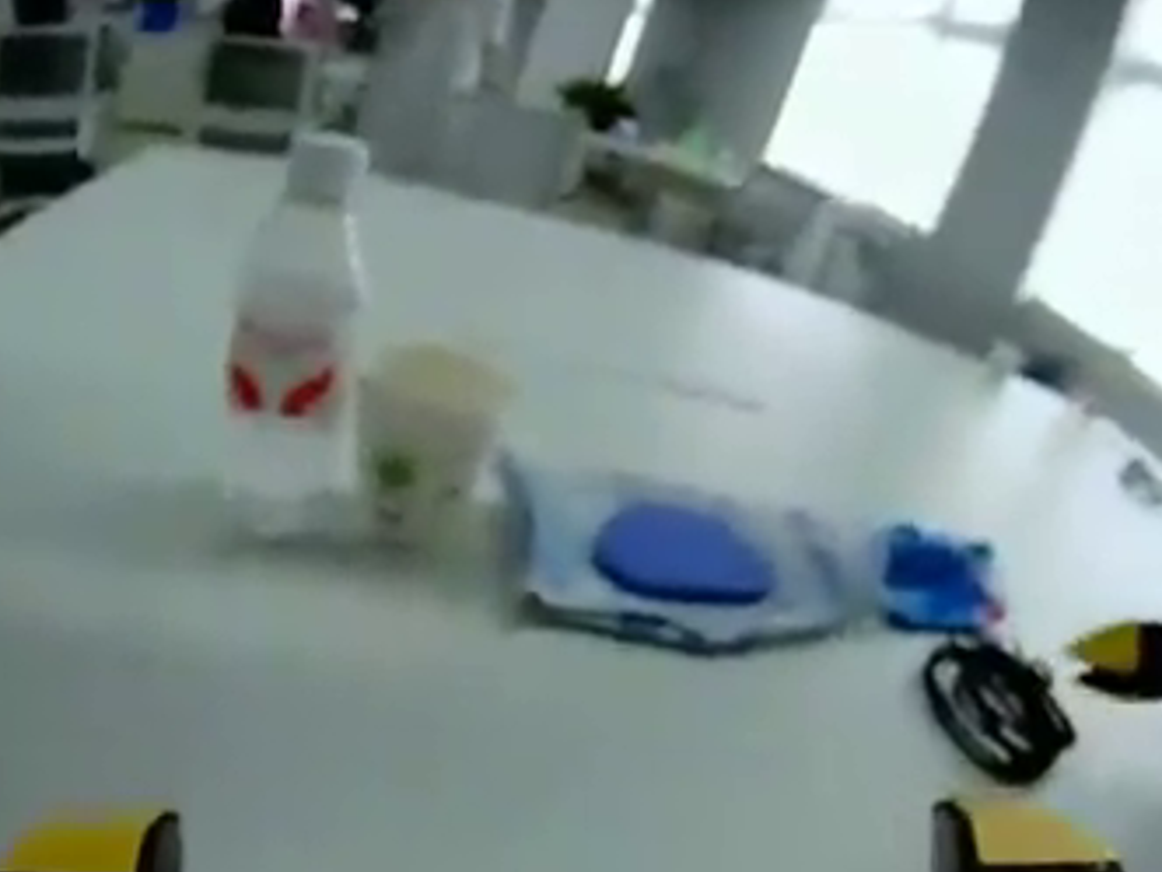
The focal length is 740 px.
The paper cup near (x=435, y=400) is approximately 6.0 centimetres in width.
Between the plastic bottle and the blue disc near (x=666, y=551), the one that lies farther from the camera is the blue disc.
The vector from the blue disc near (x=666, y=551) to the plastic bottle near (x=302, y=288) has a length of 23.0 centimetres.
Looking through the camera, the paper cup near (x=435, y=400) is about 30.8 centimetres away.
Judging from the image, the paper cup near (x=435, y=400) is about 9.4 centimetres long.
